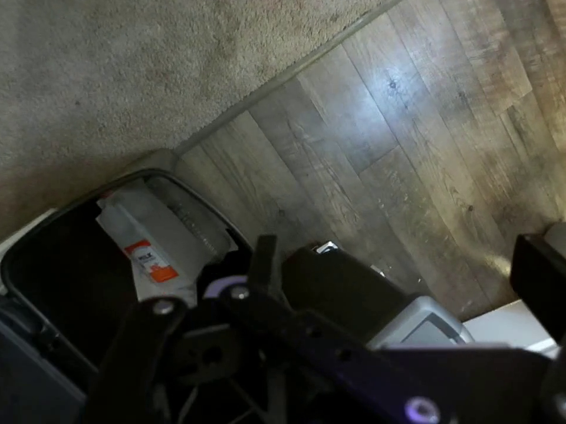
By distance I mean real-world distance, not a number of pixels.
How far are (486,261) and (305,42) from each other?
92.5cm

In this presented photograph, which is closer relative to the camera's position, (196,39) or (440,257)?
(196,39)

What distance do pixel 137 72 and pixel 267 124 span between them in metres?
0.332

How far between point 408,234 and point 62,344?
1.012 m

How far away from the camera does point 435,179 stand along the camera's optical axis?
4.280ft

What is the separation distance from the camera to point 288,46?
1.112m

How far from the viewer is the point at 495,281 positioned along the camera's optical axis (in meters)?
1.446

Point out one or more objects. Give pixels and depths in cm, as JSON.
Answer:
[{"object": "milk jug", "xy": [173, 235], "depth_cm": 91.2}]

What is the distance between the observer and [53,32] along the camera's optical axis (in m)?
0.991

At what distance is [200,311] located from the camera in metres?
0.118

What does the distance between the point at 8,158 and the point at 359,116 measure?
33.88 inches

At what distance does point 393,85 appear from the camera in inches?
47.41

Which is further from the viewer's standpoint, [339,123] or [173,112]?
[339,123]

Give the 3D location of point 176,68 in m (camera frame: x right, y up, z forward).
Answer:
(-0.253, 0.345, 1.064)

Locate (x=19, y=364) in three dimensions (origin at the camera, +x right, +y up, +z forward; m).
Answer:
(-0.316, -0.185, 0.549)

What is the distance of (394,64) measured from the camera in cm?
119.1

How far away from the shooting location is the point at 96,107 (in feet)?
3.425

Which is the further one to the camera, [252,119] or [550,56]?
[550,56]
